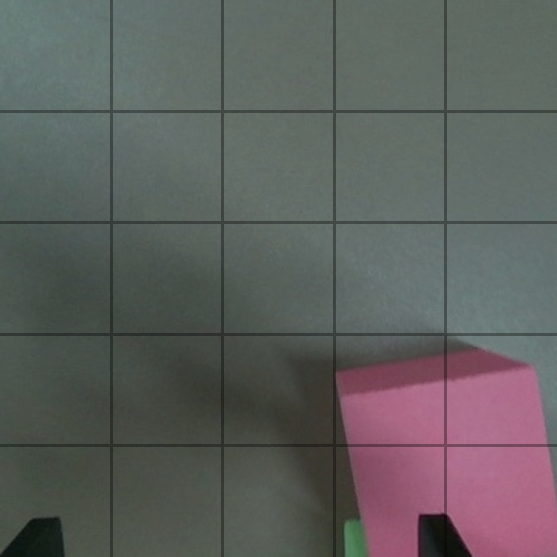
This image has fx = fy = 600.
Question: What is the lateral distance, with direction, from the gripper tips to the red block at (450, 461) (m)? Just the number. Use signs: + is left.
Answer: -0.064

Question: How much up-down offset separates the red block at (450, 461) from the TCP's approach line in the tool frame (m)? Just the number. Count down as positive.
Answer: -0.008

